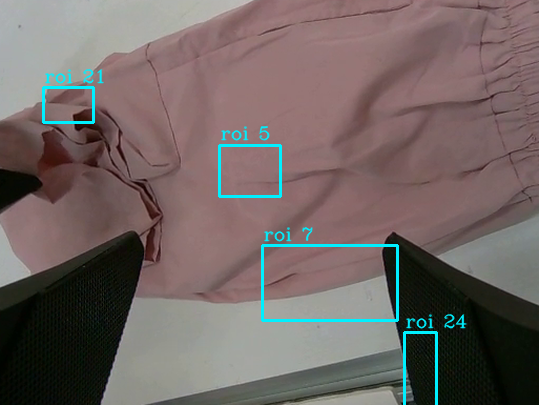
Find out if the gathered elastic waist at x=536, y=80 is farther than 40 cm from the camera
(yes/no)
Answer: No.
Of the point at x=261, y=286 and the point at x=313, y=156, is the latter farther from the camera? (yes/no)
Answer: No.
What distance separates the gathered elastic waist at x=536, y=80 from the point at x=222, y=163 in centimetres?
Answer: 26.0 cm.
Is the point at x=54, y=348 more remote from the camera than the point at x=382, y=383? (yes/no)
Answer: No.
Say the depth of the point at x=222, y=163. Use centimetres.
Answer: 39.5 cm.
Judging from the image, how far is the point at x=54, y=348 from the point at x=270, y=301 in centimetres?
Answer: 35.7 cm.
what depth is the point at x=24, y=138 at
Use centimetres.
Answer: 41.9 cm.
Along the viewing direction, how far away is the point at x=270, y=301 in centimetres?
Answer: 44.0 cm.
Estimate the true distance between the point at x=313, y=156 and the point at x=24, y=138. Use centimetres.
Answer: 30.1 cm.
